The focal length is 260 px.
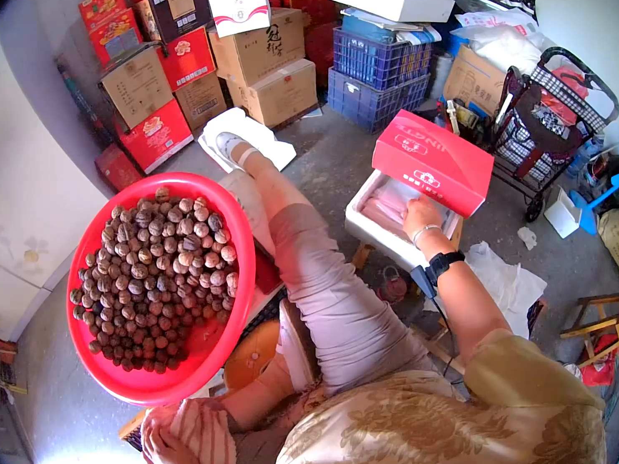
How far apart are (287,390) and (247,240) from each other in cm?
35.1

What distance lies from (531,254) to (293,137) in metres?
1.41

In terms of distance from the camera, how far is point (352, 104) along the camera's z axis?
1234 millimetres

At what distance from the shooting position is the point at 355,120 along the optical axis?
51.04 inches

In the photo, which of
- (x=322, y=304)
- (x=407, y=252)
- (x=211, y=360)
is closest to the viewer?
(x=211, y=360)

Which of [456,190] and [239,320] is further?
[456,190]

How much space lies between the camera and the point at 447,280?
0.40 metres

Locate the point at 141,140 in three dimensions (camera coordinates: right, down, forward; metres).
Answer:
(-0.852, -0.460, 1.034)

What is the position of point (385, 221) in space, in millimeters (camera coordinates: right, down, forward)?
(171, -24, 567)

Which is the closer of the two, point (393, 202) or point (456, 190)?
point (456, 190)

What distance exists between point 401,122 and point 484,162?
235mm

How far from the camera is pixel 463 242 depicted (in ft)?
3.51

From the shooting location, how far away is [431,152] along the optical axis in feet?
1.73

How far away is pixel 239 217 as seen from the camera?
50.0 centimetres

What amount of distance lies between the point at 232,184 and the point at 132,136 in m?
0.72

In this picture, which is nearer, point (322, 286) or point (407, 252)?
point (322, 286)

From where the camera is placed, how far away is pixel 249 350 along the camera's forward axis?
63.1 centimetres

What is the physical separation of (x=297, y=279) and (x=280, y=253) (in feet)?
0.27

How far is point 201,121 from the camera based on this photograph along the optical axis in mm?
1403

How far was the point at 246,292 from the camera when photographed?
42.6cm

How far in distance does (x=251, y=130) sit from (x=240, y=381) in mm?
1120

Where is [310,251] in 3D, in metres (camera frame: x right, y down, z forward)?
(0.002, 0.040, 0.520)

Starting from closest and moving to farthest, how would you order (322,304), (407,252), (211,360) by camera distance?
(211,360) → (322,304) → (407,252)
